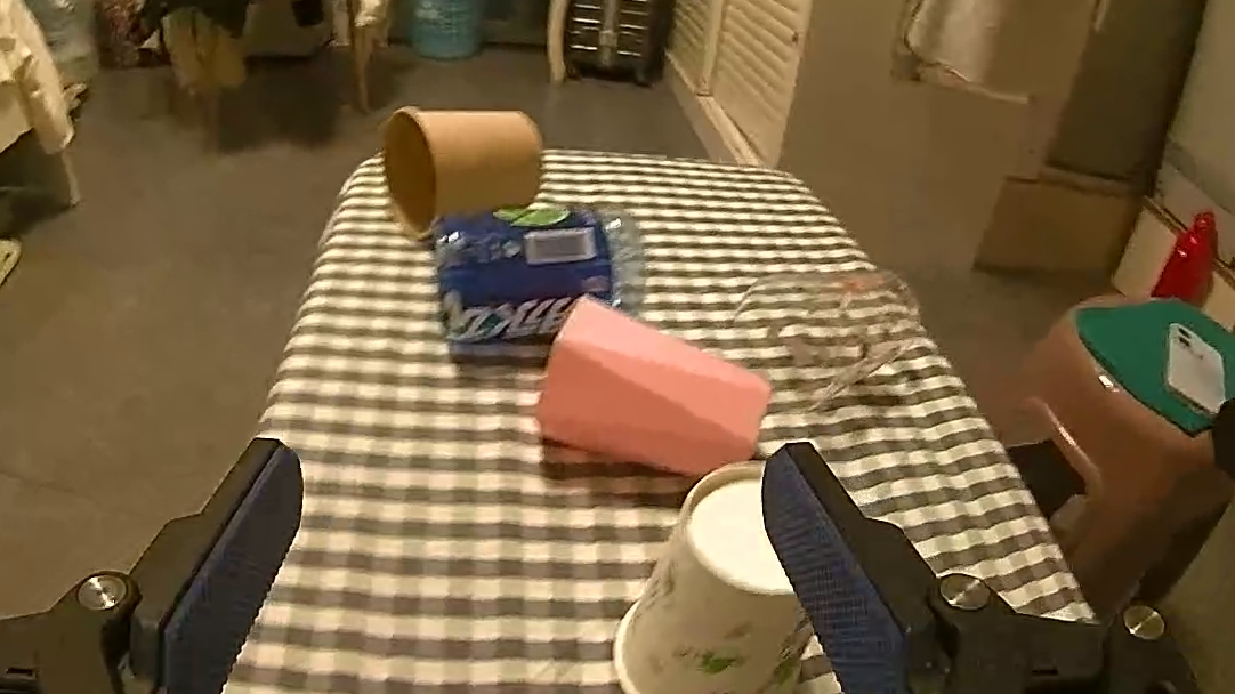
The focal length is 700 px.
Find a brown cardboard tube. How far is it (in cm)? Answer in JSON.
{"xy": [455, 168], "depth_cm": 43.7}
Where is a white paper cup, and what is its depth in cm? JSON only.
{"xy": [718, 613], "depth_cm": 18.0}
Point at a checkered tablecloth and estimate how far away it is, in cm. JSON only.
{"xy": [467, 624], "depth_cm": 23.6}
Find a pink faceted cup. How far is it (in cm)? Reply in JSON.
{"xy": [650, 396], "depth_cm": 28.6}
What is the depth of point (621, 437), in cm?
29.1
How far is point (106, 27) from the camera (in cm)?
231.5
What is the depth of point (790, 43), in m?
1.368
